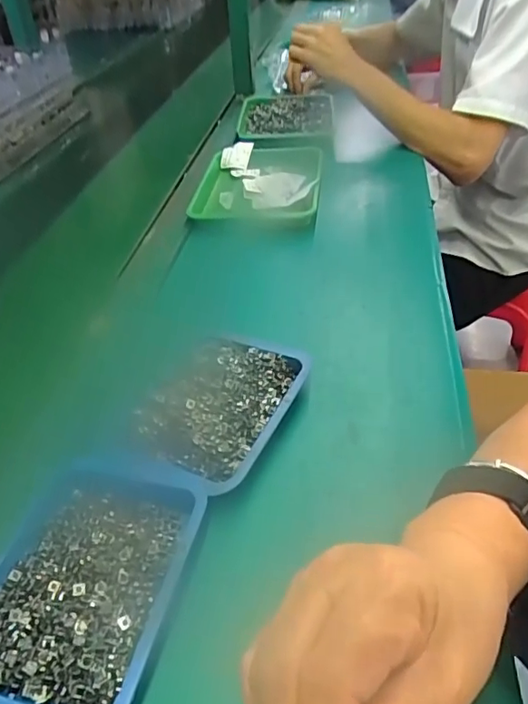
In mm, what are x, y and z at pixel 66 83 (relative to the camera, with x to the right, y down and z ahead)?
(-388, -526, 1039)

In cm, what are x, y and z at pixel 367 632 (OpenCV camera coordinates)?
(3.2, 8.7, 16.4)

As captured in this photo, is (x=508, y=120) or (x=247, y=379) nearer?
(x=247, y=379)

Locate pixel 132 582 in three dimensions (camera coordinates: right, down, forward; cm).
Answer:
(-7.9, 14.0, 32.1)

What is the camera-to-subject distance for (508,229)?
1000 mm

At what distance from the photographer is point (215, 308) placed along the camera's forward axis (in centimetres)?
69.9

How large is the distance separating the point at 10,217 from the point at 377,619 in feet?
3.024

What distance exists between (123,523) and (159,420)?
0.077m

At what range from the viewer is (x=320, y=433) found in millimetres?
410

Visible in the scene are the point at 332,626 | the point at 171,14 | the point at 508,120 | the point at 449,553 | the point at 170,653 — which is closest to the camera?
the point at 332,626

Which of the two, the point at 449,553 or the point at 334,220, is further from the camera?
the point at 334,220

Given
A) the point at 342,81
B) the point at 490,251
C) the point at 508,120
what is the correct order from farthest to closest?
the point at 490,251 → the point at 342,81 → the point at 508,120

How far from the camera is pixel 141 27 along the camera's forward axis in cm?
183.1

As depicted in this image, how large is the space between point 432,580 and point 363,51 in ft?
3.756

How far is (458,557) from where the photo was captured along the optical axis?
0.713 ft

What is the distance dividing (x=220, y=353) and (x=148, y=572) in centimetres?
18.6

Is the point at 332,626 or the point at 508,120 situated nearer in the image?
the point at 332,626

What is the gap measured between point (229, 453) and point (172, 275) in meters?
0.336

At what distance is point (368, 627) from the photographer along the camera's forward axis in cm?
16.5

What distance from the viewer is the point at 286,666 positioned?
0.160 metres

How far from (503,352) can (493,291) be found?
628mm

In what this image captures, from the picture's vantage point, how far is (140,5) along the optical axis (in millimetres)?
1756

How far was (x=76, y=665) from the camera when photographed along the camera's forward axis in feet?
0.950
